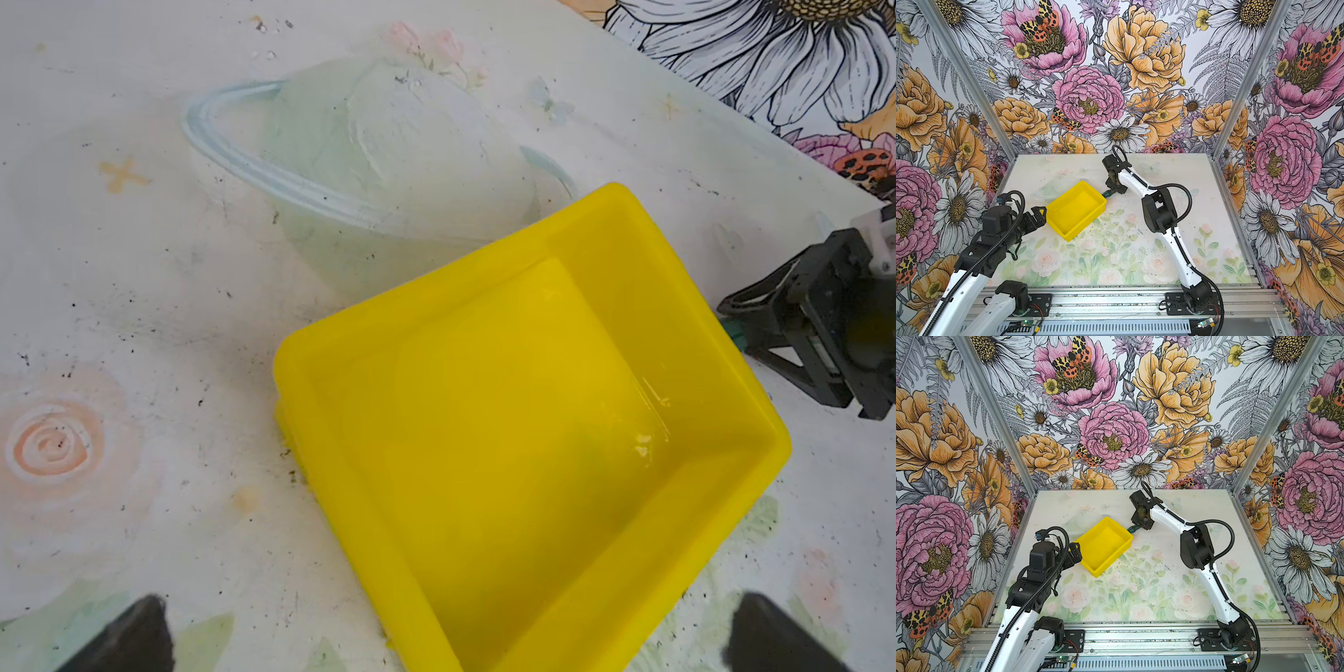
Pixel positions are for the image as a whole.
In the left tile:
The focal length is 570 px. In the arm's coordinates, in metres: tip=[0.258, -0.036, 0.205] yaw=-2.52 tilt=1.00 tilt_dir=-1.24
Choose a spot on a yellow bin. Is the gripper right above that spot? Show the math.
Yellow bin: pixel (454, 276)
Where the gripper would land: (271, 631)
Offset right in the picture ≈ 0.053 m
Offset up in the picture ≈ 0.136 m
Picture right, in the arm's axes = (cos(yaw), sin(yaw)) = (cos(-2.52), sin(-2.52)) = (-0.813, -0.582)
Picture up, in the arm's axes = (-sin(yaw), cos(yaw)) = (0.582, -0.813)
Move = offset right * picture right + offset up * picture up = 0.053 * (-0.813, -0.582) + 0.136 * (0.582, -0.813) = (0.036, -0.141) m
New position = tip + move = (0.258, -0.036) + (0.036, -0.141) = (0.294, -0.177) m
Distance to move = sqrt(0.036^2 + (-0.141)^2) = 0.146 m
Lined up (within 0.02 m)? 0.146 >= 0.02, so no
